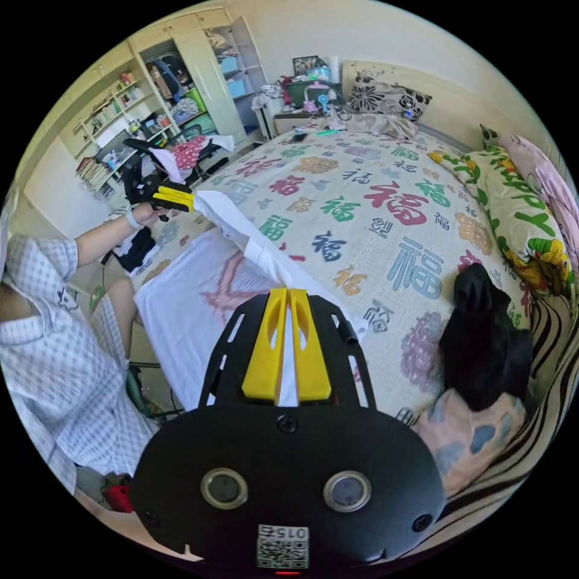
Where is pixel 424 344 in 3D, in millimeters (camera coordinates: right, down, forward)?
(273, 101, 271)

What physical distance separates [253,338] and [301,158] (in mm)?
846

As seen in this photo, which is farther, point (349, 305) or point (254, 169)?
point (254, 169)

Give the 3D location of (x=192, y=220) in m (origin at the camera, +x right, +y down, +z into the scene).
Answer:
(-0.397, -0.301, 0.585)

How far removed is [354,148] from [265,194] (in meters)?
0.558

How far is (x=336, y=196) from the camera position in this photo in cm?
46.9

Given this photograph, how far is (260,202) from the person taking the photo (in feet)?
1.730

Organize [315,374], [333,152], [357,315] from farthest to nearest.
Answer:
[333,152] > [357,315] > [315,374]

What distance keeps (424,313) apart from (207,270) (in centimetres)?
55.9

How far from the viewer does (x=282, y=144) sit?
76.0 centimetres

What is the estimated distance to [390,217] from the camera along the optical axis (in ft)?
1.317

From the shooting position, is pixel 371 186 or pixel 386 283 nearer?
pixel 386 283

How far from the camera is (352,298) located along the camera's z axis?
33.9 cm

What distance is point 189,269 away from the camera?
474 mm

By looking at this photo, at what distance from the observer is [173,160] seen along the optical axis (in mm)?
770

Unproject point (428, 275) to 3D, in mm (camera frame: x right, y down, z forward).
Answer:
(328, -46, 321)

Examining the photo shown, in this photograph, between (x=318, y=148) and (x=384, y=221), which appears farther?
(x=318, y=148)

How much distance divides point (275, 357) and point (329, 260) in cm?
34.4

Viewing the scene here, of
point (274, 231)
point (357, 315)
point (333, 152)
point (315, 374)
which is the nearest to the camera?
point (315, 374)

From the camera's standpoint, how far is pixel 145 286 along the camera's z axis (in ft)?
1.598

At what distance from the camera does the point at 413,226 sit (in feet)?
1.240

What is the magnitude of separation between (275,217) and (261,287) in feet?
0.773

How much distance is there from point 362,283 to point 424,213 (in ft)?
1.136
